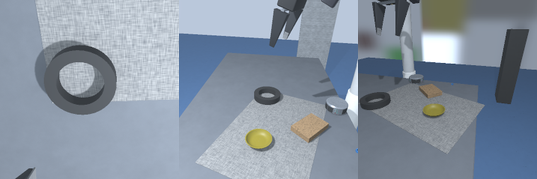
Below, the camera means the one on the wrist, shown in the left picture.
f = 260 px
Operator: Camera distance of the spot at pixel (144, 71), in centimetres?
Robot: about 41.9 centimetres
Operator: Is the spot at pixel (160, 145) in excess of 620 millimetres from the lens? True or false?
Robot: false
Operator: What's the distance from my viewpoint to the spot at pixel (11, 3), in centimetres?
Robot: about 39.1 centimetres
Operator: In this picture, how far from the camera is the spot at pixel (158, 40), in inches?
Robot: about 15.4 inches
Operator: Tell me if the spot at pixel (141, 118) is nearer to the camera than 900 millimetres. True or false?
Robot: true
